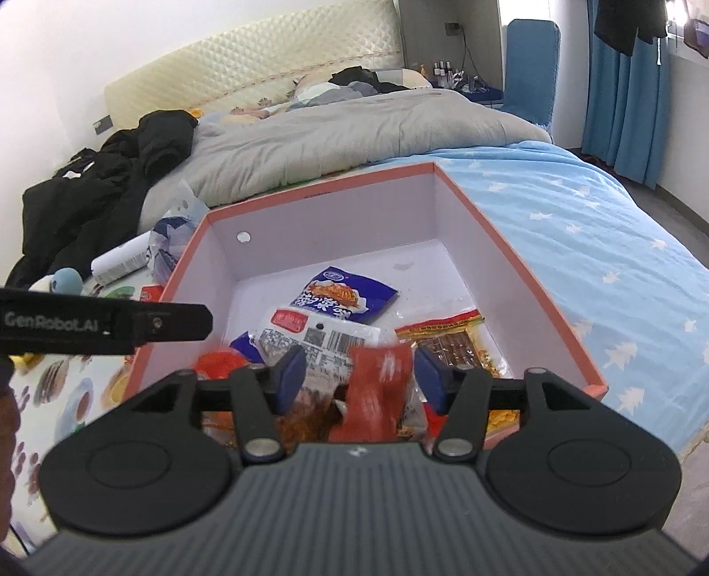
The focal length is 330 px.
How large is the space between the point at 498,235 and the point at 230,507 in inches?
9.98

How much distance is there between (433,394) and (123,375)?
0.441 metres

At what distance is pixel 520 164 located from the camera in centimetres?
59.8

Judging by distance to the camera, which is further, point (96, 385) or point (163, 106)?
point (163, 106)

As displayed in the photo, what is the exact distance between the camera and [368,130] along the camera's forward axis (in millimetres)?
694

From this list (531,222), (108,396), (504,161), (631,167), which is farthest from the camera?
(631,167)

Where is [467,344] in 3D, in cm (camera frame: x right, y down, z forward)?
(10.4, 6.7, 30.2)

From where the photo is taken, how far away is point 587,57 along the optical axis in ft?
4.430

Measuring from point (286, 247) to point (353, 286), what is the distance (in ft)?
0.373

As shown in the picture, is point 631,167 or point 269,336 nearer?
point 269,336

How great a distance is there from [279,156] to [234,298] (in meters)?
0.385

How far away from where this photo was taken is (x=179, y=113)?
74.0cm

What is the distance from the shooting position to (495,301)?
0.927ft

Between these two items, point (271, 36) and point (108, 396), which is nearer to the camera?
point (108, 396)

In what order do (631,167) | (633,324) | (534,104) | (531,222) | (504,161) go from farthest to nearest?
(631,167) → (534,104) → (504,161) → (531,222) → (633,324)

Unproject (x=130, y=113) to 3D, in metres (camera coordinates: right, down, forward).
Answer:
(-1.390, -0.983, 1.457)

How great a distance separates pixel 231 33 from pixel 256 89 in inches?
15.61

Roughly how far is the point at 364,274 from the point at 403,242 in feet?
0.248

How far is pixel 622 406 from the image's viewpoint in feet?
0.695

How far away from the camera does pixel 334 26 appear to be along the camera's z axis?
1.461 metres

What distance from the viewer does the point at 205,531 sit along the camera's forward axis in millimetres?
33

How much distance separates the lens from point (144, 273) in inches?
21.07

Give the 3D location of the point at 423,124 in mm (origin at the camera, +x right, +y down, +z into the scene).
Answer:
(146, -342, 685)
